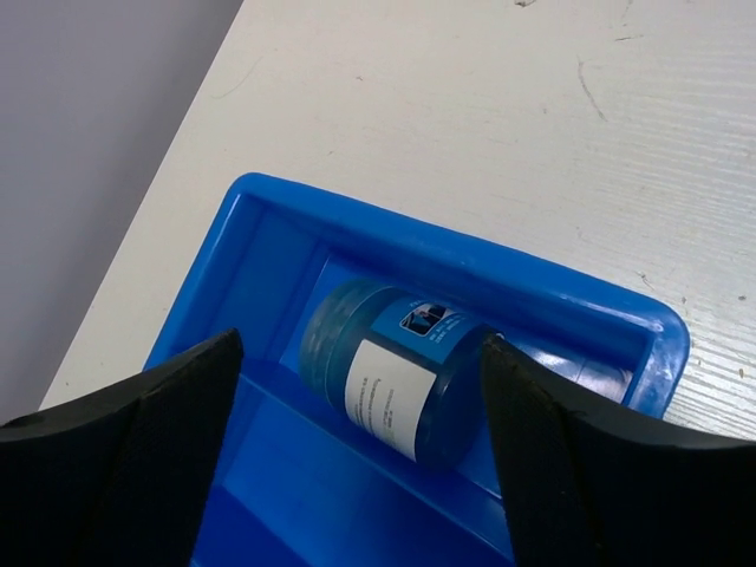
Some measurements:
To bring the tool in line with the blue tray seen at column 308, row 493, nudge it left.
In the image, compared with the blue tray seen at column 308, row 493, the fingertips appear higher.
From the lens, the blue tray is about 10.0 inches away.
